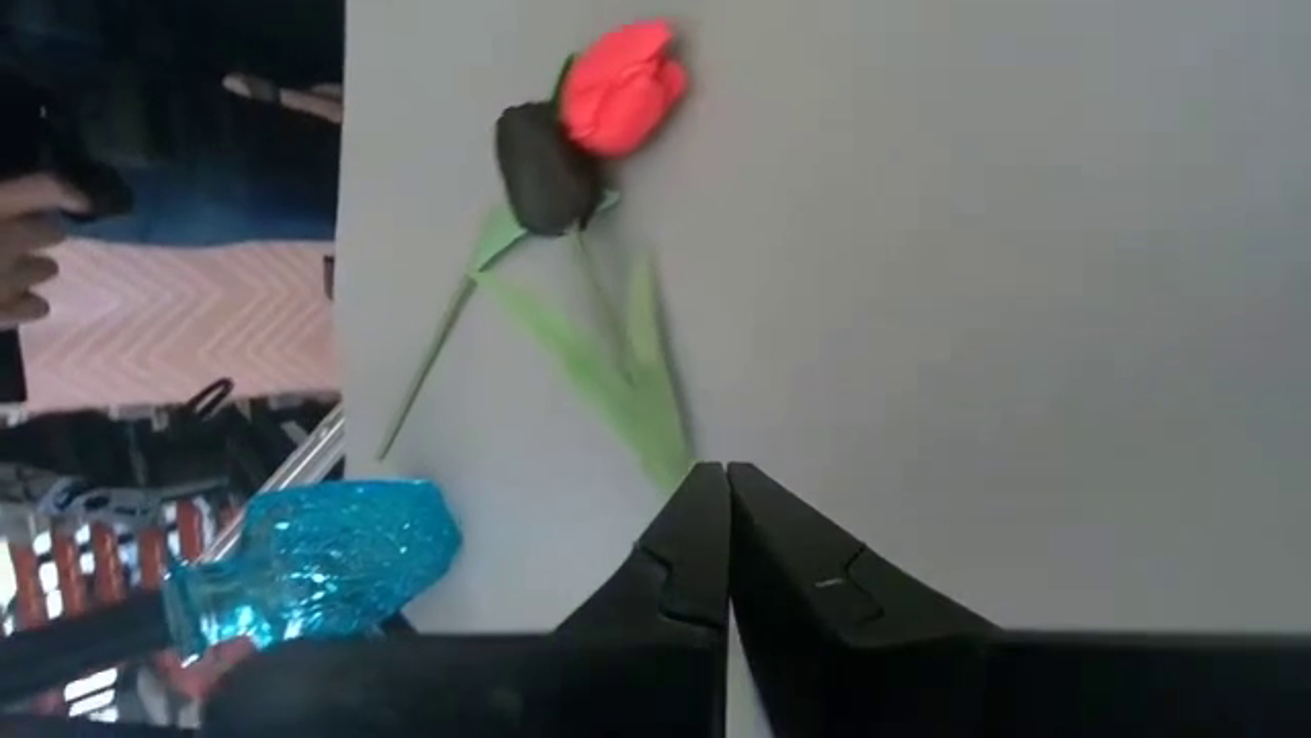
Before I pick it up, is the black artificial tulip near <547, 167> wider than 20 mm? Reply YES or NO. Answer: YES
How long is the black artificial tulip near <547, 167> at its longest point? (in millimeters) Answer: 44 mm
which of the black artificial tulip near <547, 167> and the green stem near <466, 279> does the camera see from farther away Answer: The green stem
